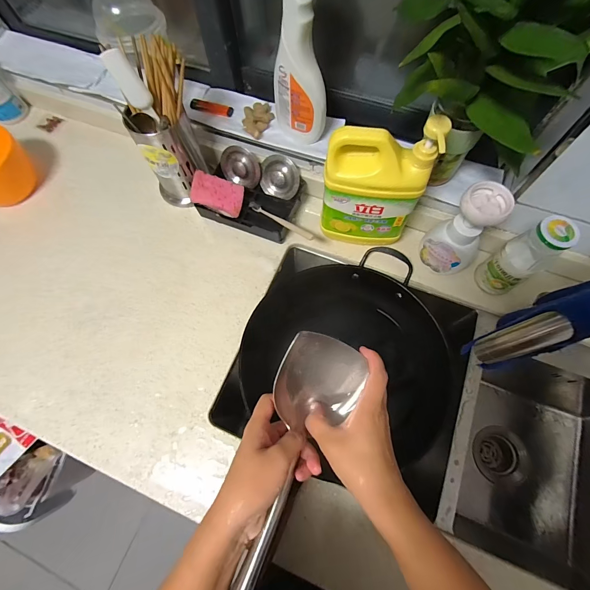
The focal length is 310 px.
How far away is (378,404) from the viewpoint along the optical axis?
29.5 cm

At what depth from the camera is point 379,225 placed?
50.8 centimetres

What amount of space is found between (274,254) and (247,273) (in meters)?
0.06

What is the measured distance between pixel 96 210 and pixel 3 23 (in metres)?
0.51

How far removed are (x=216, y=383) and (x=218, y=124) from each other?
0.49m

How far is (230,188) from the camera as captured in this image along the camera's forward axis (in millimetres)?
581

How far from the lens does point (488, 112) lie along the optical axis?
375 millimetres

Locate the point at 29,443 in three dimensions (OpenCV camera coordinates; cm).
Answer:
(-48.9, 27.3, 56.3)

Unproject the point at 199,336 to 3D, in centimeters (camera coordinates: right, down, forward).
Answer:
(-16.7, 7.4, 53.8)

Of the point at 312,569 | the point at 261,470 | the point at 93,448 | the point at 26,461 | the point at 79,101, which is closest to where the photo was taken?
the point at 261,470

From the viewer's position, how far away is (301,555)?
16.52 inches

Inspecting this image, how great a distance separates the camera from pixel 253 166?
1.949ft

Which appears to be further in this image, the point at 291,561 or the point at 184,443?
the point at 184,443

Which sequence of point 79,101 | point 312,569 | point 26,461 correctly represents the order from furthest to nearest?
1. point 79,101
2. point 26,461
3. point 312,569

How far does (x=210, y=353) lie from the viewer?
1.725 feet

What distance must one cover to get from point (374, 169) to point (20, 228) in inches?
28.09

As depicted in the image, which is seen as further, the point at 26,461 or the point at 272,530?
the point at 26,461

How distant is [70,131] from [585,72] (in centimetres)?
96.7

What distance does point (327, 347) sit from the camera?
0.33 meters

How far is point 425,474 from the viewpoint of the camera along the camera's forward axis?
0.49 meters

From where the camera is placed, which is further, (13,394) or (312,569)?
(13,394)

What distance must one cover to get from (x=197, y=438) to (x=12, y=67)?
923mm

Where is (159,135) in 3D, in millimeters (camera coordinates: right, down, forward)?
(-226, -265, 510)
